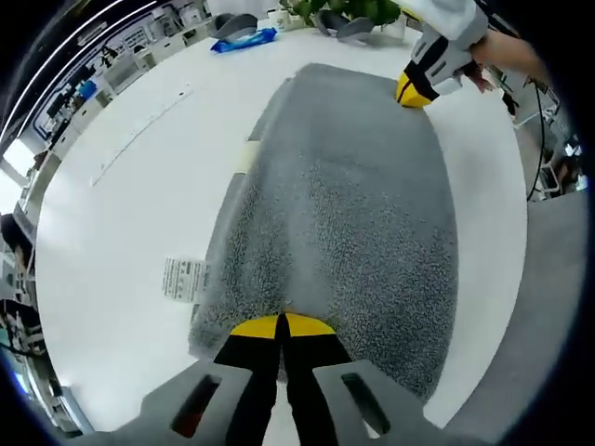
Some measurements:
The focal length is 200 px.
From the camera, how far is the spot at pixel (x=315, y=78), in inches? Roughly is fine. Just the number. 8
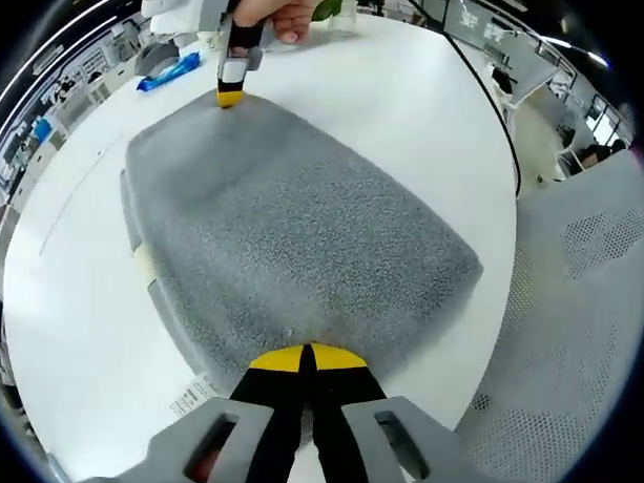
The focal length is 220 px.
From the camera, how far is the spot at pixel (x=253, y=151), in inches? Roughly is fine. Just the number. 7
